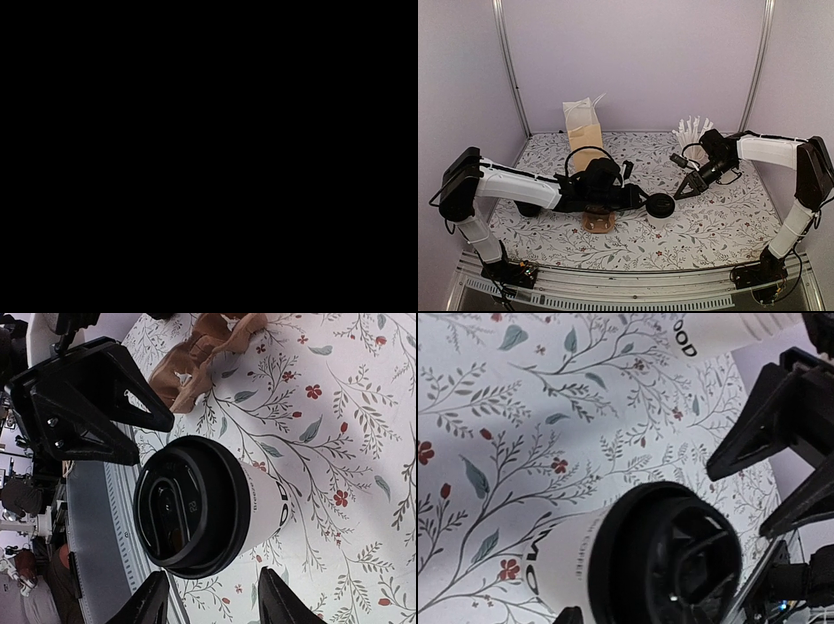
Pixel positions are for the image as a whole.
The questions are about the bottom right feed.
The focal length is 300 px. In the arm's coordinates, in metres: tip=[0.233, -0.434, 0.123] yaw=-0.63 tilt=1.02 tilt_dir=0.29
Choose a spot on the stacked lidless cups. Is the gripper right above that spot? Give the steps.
Stacked lidless cups: at (741, 313)
Going straight down, the gripper lands at: (609, 614)
Error right in the picture ~ 0.178 m
Error up in the picture ~ 0.276 m
Picture right, in the arm's axes = (cos(yaw), sin(yaw)) = (cos(-0.63), sin(-0.63)) = (0.808, -0.589)
Picture up, in the arm's axes = (-sin(yaw), cos(yaw)) = (0.589, 0.808)
Move = error right * picture right + error up * picture up = 0.178 * (0.808, -0.589) + 0.276 * (0.589, 0.808) = (0.306, 0.118) m
Goal = tip + move = (0.233, -0.434) + (0.306, 0.118) = (0.539, -0.316) m
Distance to move = sqrt(0.306**2 + 0.118**2) = 0.328 m
Lined up (within 0.02 m)? 0.328 >= 0.02, so no
